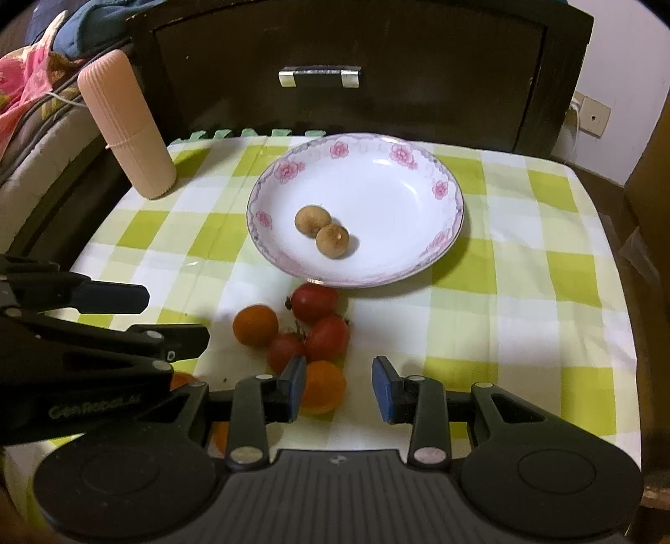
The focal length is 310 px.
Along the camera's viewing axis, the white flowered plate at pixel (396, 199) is 27.6cm out.
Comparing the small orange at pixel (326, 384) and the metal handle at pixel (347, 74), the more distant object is the metal handle.
